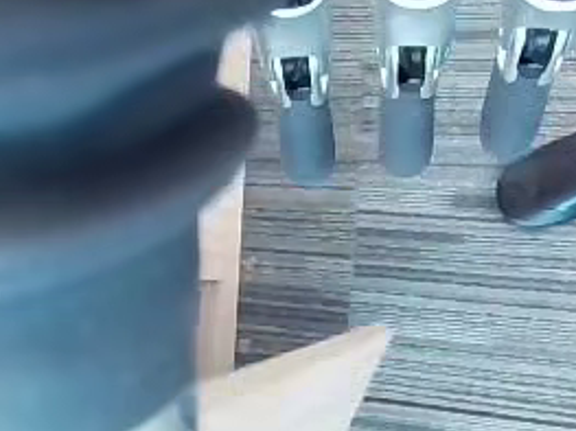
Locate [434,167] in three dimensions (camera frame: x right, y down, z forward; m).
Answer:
(0.134, -0.043, 0.609)

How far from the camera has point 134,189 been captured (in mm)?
48

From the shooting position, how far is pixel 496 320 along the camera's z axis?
58.1 cm

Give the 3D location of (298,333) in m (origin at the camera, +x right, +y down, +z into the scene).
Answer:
(0.010, 0.117, 0.645)

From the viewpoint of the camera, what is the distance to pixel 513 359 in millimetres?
574

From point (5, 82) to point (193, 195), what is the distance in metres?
0.017

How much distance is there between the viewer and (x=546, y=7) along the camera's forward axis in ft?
0.465

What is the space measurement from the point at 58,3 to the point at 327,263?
1.982 feet

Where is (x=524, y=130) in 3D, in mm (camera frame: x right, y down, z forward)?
(67, -24, 188)

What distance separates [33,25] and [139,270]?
0.061 ft

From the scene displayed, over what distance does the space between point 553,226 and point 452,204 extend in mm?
90

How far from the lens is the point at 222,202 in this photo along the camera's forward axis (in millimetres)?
652

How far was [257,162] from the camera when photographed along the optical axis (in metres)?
0.670

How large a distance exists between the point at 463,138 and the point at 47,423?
1.919 feet

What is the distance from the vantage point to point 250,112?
0.216ft

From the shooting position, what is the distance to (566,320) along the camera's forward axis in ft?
1.840

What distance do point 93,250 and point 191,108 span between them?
0.013 m

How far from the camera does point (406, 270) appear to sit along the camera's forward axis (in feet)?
2.010
